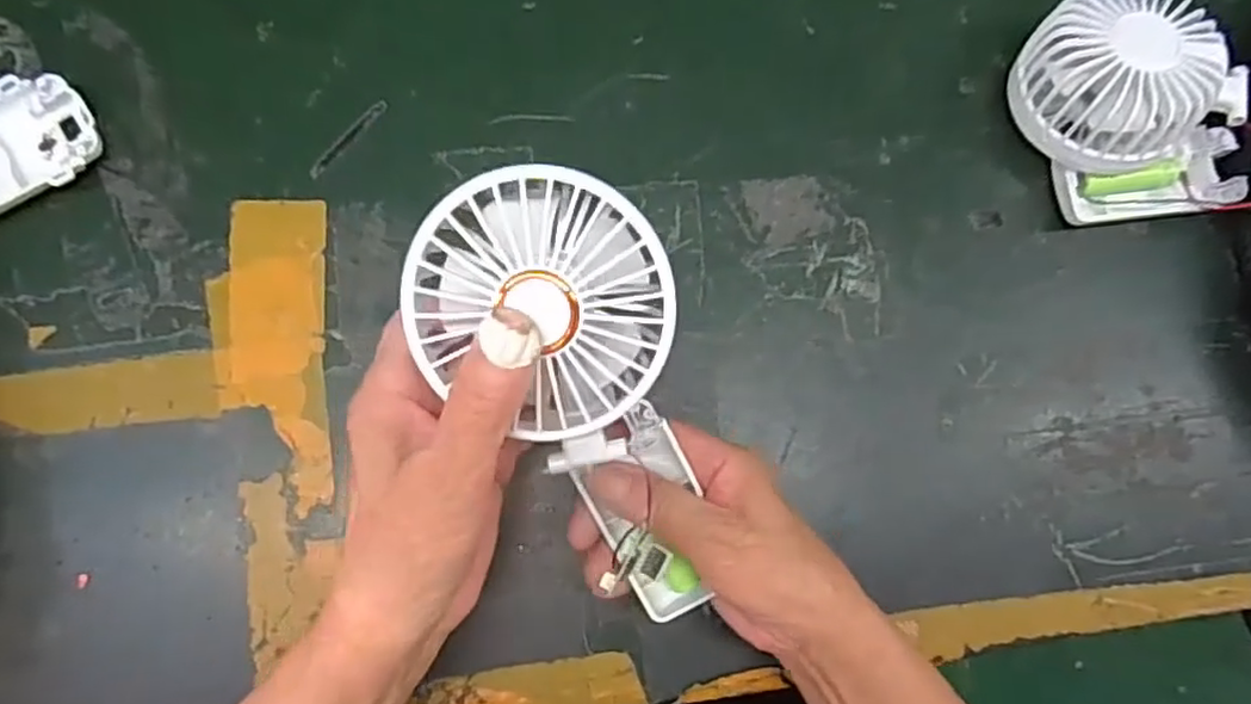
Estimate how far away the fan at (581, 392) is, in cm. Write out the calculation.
Edge pixels: (402, 271), (710, 599)
Actual size ~ 16.9 cm
Apparent size = sqrt((710 - 402)**2 + (599 - 271)**2) = 450 px
Focal length ~ 760 px
Distance from the camera = focal length * actual size / apparent size = 760 * 16.9 / 450 = 28.5 cm
